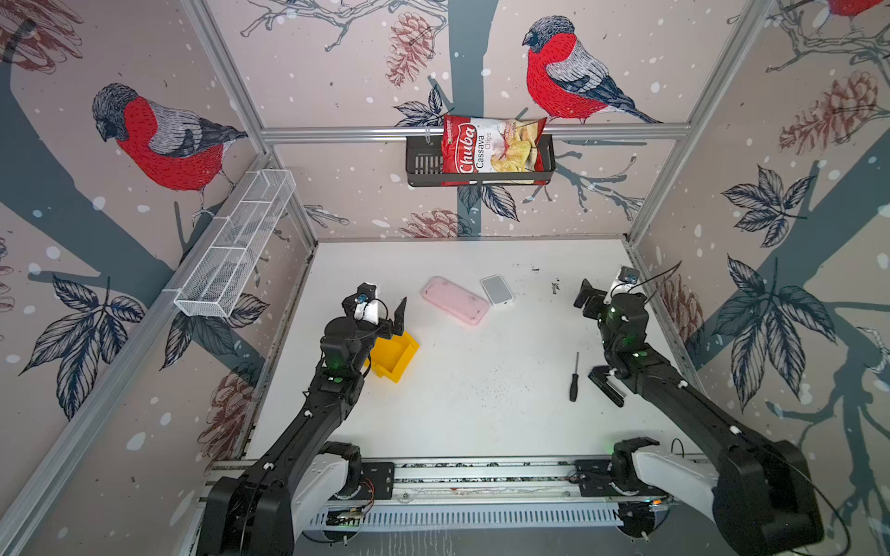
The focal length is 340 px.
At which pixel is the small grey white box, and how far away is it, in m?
(497, 292), 1.062 m
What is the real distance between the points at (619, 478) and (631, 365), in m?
0.264
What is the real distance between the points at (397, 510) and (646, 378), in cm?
57.7
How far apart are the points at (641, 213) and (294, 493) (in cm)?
124.4
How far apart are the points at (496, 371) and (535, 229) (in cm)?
57.3
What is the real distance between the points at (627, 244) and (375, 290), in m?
0.995
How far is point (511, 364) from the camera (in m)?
0.924
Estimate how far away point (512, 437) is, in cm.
80.9
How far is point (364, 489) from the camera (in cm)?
73.1
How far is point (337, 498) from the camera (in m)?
0.723
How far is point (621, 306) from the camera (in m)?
0.632
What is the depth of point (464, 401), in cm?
86.7
